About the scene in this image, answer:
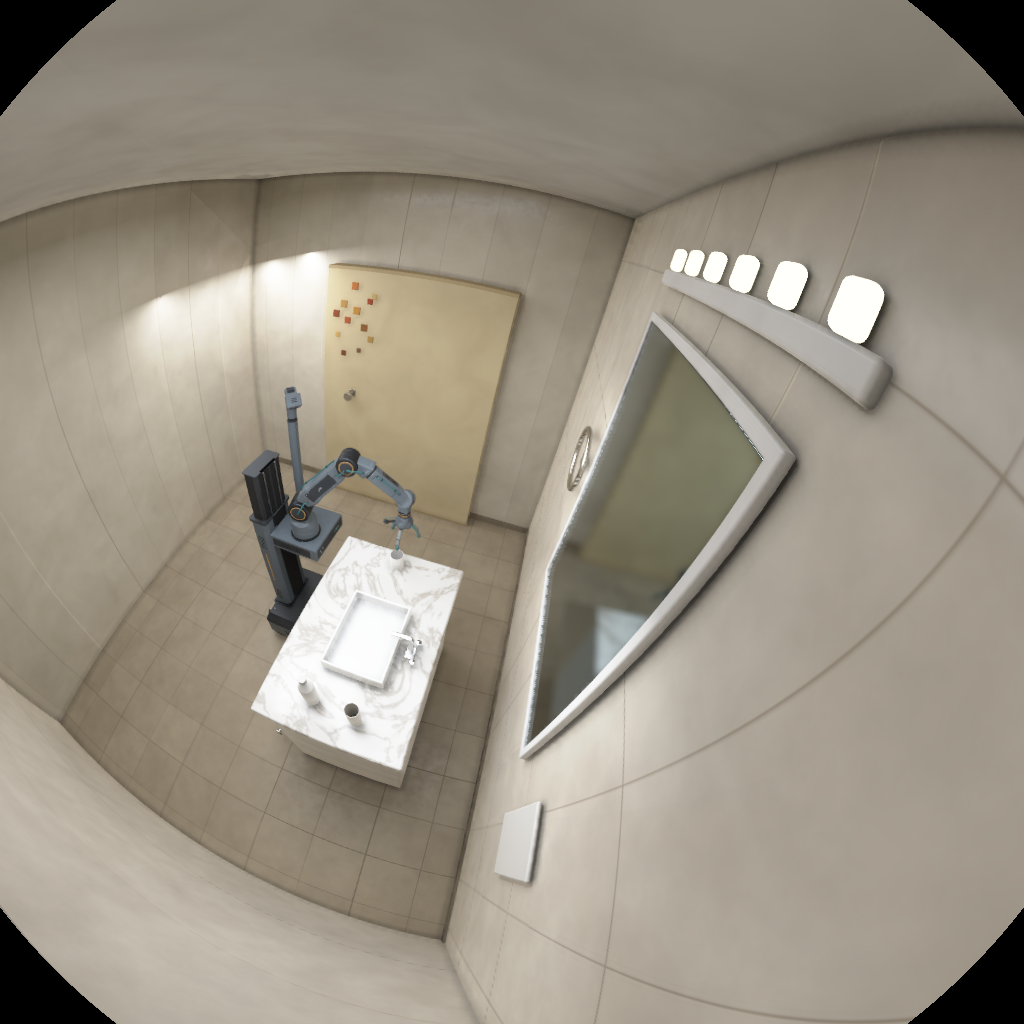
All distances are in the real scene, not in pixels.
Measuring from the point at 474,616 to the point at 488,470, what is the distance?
3.882 ft

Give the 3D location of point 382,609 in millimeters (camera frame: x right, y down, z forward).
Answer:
(-596, 449, 1692)

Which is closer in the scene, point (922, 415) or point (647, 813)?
point (922, 415)

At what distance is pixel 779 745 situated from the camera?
0.805 ft

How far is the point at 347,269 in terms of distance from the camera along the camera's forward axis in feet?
7.03

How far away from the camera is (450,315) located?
2301 mm

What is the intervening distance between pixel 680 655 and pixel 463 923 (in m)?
1.60

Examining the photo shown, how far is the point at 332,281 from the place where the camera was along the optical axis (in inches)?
86.66

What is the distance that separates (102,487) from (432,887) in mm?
3048

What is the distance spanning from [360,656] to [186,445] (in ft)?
7.65

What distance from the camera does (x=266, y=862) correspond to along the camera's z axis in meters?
1.15

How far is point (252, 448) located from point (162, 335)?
1.64m

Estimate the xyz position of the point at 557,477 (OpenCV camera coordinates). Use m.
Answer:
(0.291, -0.221, 2.477)

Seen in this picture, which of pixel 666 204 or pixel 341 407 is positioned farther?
pixel 341 407

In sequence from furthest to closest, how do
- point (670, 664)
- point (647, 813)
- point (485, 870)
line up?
point (485, 870) > point (670, 664) > point (647, 813)

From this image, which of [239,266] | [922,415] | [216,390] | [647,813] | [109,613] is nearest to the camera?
[922,415]

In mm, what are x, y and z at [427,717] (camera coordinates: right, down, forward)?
(-513, 1247, 2106)

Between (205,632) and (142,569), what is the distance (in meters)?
0.79

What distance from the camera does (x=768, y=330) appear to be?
393 mm

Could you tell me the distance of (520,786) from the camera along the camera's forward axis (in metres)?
1.02

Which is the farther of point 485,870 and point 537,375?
point 537,375

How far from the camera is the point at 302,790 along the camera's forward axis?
1.54 m

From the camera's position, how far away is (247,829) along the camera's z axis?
124.8 centimetres
